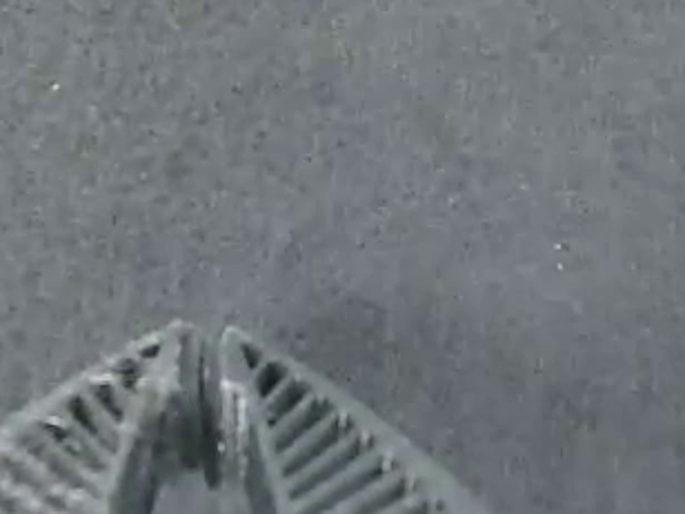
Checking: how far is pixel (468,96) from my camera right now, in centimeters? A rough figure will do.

Depth: 17 cm.

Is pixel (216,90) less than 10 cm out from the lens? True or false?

False

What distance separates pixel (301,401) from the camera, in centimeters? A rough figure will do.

Somewhere near 12 cm.

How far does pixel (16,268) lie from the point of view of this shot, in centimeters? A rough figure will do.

Looks like 16 cm.

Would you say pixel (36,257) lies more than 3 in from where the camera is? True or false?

True

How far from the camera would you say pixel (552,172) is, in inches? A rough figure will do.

7 in or so.

